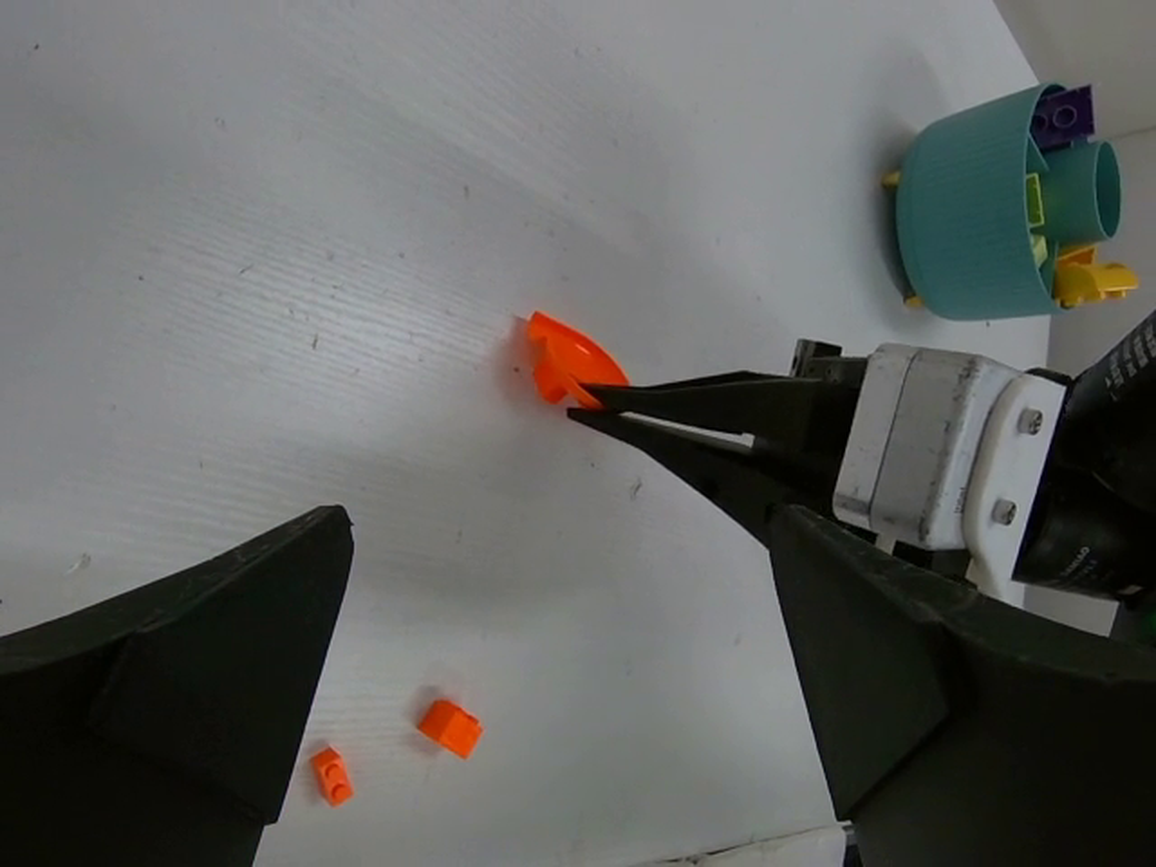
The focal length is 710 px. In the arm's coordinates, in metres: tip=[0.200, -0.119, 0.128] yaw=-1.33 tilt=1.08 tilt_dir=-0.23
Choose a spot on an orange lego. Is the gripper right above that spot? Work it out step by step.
Orange lego: at (447, 723)
Where the gripper would land: (335, 496)
Gap right in the image ~ 0.038 m
Gap up in the image ~ -0.085 m
Image right, in the arm's axes = (cos(yaw), sin(yaw)) = (cos(-1.33), sin(-1.33)) = (0.238, -0.971)
Image up, in the arm's axes = (-sin(yaw), cos(yaw)) = (0.971, 0.238)
Move = gap right * image right + gap up * image up = 0.038 * (0.238, -0.971) + (-0.085) * (0.971, 0.238) = (-0.073, -0.057) m
Goal = tip + move = (0.200, -0.119) + (-0.073, -0.057) = (0.127, -0.176) m
Length of the move = sqrt((-0.073)**2 + (-0.057)**2) = 0.093 m
Lined up (within 0.02 m)? 0.093 >= 0.02, so no
